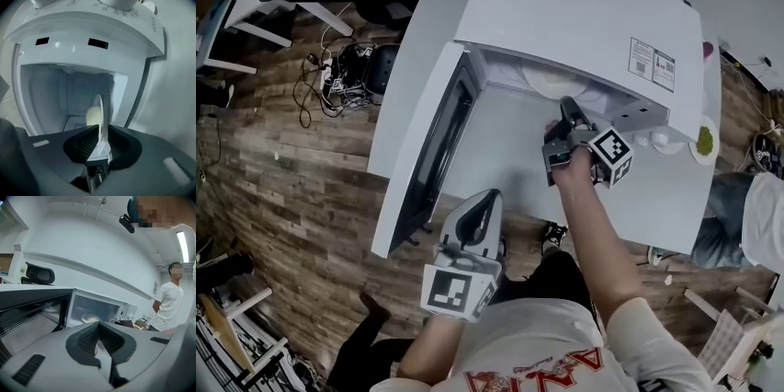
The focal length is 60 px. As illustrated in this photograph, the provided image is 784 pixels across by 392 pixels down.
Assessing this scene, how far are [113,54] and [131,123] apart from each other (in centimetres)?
14.5

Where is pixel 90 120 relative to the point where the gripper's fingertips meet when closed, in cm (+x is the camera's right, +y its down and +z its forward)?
(-2.5, 0.5, 3.7)

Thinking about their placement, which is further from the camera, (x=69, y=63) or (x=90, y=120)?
(x=90, y=120)

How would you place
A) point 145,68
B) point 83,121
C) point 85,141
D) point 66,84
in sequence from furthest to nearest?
point 83,121 → point 66,84 → point 145,68 → point 85,141

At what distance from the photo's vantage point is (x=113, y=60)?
67mm

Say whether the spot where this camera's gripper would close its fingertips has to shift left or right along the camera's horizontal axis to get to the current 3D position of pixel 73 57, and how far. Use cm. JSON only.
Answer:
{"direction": "left", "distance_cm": 3.8}

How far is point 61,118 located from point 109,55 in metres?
0.358

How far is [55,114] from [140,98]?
33.2 centimetres

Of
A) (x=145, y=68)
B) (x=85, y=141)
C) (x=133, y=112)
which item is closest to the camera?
(x=85, y=141)

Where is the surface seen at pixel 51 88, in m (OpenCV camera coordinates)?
(-0.185, -0.036, 0.199)

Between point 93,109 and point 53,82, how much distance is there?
0.670 feet

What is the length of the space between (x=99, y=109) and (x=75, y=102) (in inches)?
10.86

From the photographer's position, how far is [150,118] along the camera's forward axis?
77 mm

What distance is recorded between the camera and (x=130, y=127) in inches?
4.69

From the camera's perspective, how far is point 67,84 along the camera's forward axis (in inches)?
12.36

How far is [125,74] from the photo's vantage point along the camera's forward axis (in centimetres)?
7.6

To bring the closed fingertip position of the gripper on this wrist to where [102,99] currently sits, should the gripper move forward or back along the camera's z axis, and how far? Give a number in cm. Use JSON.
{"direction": "forward", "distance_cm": 3.5}

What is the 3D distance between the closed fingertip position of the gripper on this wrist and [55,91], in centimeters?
24.8

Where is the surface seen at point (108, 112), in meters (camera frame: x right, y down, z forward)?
(0.025, 0.034, 0.132)

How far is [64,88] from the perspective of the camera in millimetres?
303

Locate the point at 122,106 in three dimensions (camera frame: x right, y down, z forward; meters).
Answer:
(0.044, 0.015, 0.097)

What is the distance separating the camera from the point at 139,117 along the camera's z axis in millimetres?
102

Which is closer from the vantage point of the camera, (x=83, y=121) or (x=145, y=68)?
(x=145, y=68)

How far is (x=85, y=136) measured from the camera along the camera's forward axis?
0.215 ft

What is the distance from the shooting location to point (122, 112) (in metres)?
0.103

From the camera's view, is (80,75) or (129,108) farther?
(80,75)

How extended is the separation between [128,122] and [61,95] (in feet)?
1.083
